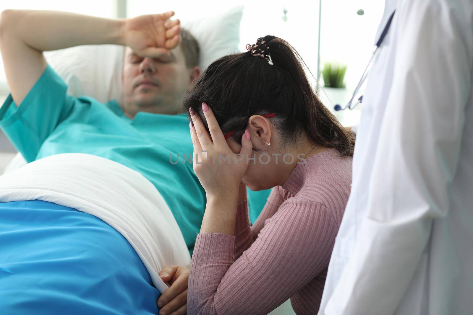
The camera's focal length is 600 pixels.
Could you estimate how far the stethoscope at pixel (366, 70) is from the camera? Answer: Approximately 1.153m.
